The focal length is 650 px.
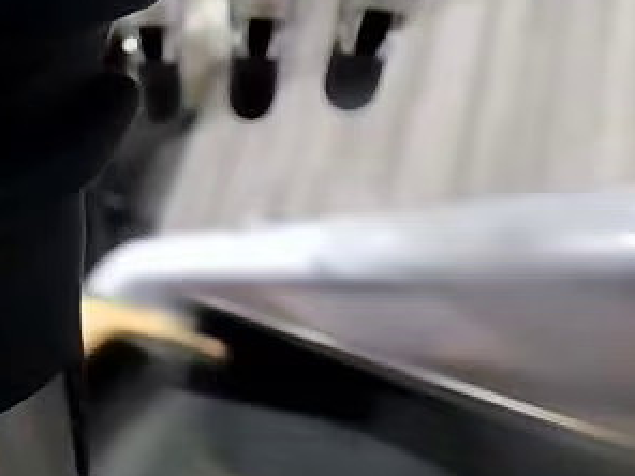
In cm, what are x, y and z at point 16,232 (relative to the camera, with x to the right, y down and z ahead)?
(-3.1, 0.0, 6.3)

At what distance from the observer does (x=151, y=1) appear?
67mm

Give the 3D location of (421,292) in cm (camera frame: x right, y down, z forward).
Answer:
(3.4, 1.9, 24.3)

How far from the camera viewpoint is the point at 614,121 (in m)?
0.765

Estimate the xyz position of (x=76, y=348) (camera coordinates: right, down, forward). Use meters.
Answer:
(-0.032, 0.015, 0.083)

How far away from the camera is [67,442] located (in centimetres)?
8.8

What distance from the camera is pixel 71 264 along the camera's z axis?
0.246 feet

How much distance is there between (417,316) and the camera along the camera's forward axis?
0.845 ft

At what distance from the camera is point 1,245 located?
0.063 m

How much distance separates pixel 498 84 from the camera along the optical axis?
85.8cm

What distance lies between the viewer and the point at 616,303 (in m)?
0.216

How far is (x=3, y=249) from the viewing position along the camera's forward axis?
0.208 ft
